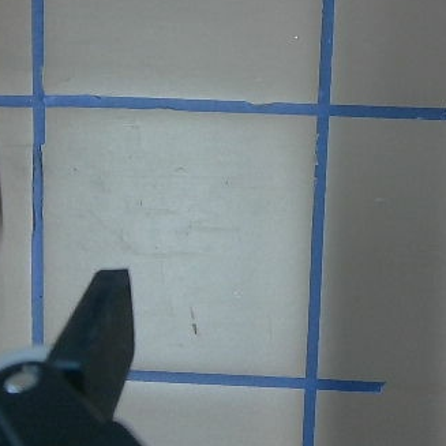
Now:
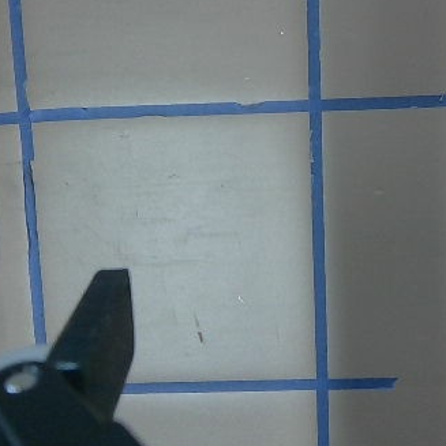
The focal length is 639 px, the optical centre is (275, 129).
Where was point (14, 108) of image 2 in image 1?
[29, 91]
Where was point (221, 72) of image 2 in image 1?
[234, 71]
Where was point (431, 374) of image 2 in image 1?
[418, 381]
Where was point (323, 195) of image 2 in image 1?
[325, 198]
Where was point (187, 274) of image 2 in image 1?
[186, 266]
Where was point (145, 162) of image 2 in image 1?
[153, 154]
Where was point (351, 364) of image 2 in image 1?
[340, 366]
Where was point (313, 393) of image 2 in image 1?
[301, 392]
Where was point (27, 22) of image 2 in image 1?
[49, 9]
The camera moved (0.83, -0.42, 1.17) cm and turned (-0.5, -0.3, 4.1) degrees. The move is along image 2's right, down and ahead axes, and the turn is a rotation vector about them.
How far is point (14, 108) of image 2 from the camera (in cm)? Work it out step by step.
Match in image 1: (29, 91)
Lens distortion: small
Corrected for the turn = (29, 91) rotated by (0.5, 0.3, -4.1) degrees = (30, 103)
Shift in x = 30 - 14 = 16 px
Pixels from centre = 30 - 275 = -245 px
Depth = (focal length × move right - pixels from centre × move ahead) / shift = (639 × 0.83 - (-245) × 1.17) / 16 = (530.37 - (-286.65)) / 16 = 817.02 / 16 = 51.1 cm
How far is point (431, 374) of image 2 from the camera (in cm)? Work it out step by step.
Match in image 1: (418, 381)
Lens distortion: small
Corrected for the turn = (418, 381) rotated by (0.5, 0.3, -4.1) degrees = (438, 364)
Shift in y = 364 - 374 = -10 px
Pixels from centre = 364 - 129 = 235 px
Depth = (focal length × move down - pixels from centre × move ahead) / shift = (639 × (-0.42) - 235 × 1.17) / (-10) = (-268.38 - 274.95) / (-10) = -543.33 / (-10) = 54.3 cm
